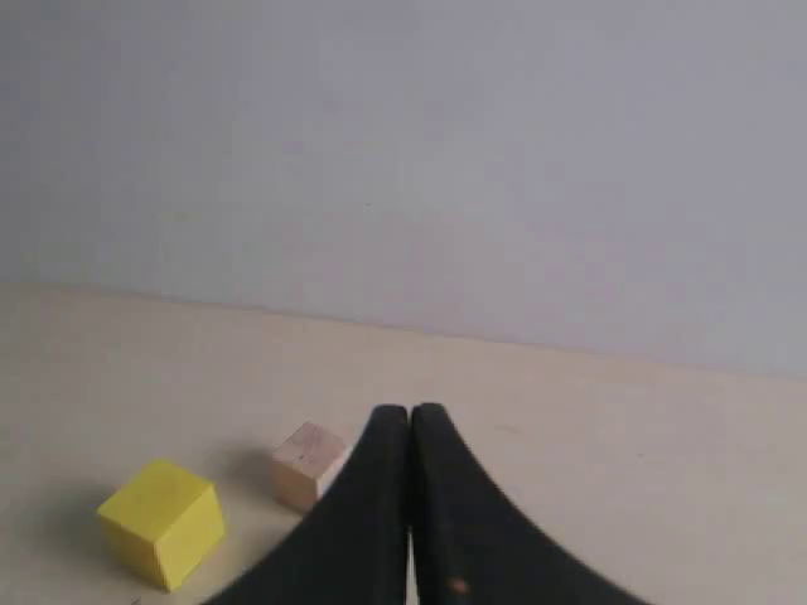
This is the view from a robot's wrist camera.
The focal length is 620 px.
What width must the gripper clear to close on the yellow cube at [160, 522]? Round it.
roughly 8 centimetres
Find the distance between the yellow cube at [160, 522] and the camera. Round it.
Close to 45 centimetres.
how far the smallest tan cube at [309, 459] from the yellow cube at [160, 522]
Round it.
Approximately 12 centimetres.
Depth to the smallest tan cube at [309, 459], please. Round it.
I'd say 51 centimetres.
